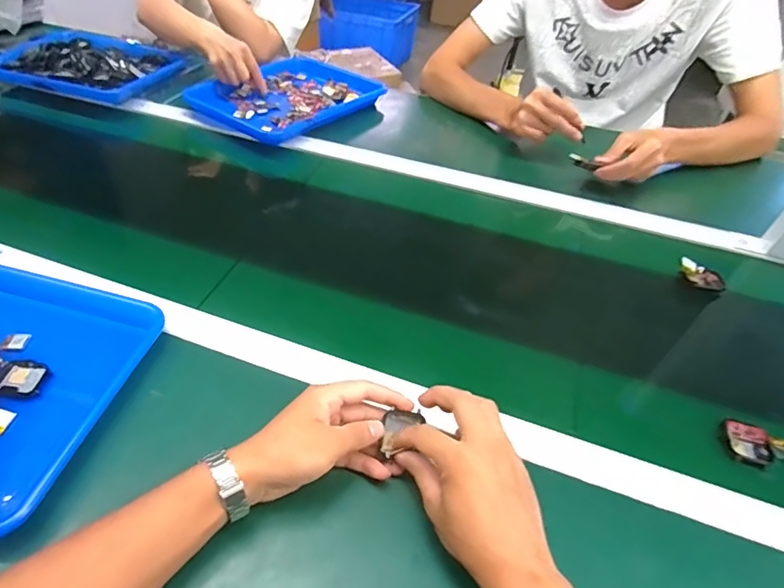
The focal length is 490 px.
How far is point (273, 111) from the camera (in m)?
0.90
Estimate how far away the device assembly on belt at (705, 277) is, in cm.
60.9
